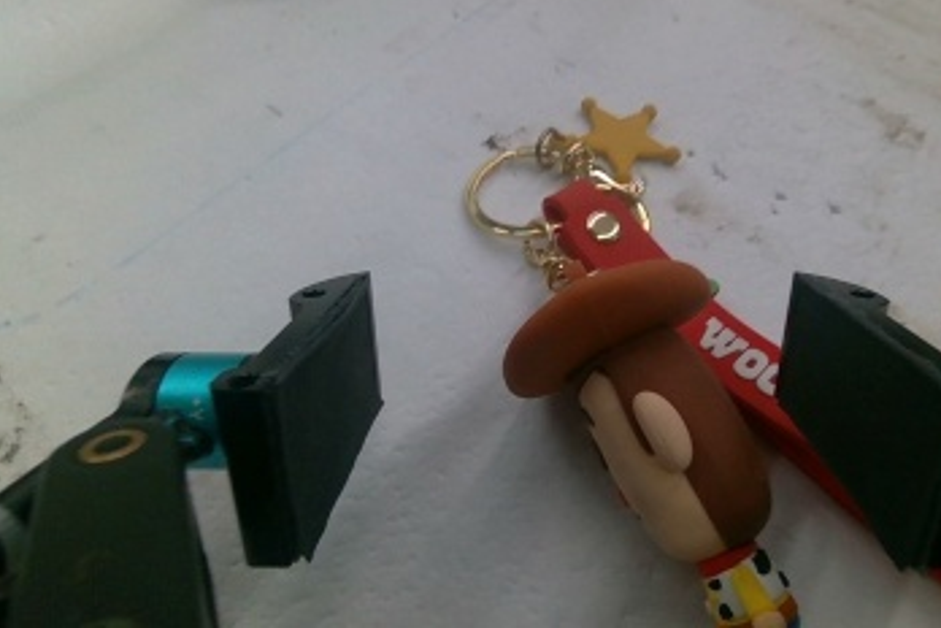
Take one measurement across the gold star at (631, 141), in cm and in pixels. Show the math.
True span ≈ 2.4 cm
Edge pixels: (579, 137), (666, 144)
Span in pixels = √((666 − 579)² + (144 − 137)²) = 87 px
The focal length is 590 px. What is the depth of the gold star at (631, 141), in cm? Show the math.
Distance from the camera = focal length × true span / span in pixels = 590 × 2.4 / 87 = 16.3 cm
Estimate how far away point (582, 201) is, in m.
0.131
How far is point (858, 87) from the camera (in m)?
0.177
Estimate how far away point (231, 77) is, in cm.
15.5
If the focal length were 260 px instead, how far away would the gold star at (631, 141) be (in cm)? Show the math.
Distance from the camera = focal length × true span / span in pixels = 260 × 2.4 / 87 = 7.2 cm
